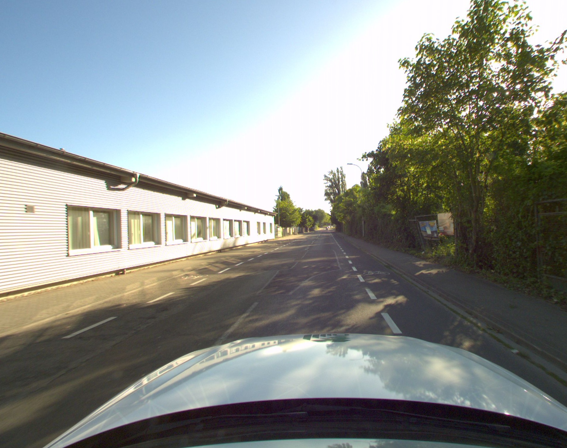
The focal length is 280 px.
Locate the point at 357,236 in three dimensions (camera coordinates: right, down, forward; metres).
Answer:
(10.30, 1.61, 37.39)

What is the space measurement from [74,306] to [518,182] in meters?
10.6

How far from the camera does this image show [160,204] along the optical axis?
13.8m

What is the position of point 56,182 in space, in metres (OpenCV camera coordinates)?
(-6.29, -1.15, 8.98)

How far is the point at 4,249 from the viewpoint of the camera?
7653mm

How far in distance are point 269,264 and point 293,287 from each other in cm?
507

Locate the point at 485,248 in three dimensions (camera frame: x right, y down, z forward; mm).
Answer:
(5753, 673, 7303)

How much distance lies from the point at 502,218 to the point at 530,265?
1.34 m

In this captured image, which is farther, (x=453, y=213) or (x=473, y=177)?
(x=453, y=213)

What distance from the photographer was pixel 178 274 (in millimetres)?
11274

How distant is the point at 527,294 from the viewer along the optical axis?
516 cm

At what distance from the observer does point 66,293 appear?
8580 millimetres

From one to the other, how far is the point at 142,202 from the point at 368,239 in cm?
2099

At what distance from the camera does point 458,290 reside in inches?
234

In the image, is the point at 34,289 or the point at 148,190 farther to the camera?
the point at 148,190

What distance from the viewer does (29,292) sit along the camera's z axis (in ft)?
27.2

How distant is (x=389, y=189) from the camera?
15983 millimetres

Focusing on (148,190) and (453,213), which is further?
(148,190)

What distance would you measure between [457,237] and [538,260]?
3752 mm

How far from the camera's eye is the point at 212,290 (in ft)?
26.1

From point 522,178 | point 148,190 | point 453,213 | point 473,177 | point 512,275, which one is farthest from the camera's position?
point 148,190

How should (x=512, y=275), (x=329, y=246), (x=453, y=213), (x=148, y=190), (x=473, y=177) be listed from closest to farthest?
1. (x=512, y=275)
2. (x=473, y=177)
3. (x=453, y=213)
4. (x=148, y=190)
5. (x=329, y=246)

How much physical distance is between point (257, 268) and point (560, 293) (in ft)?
30.8
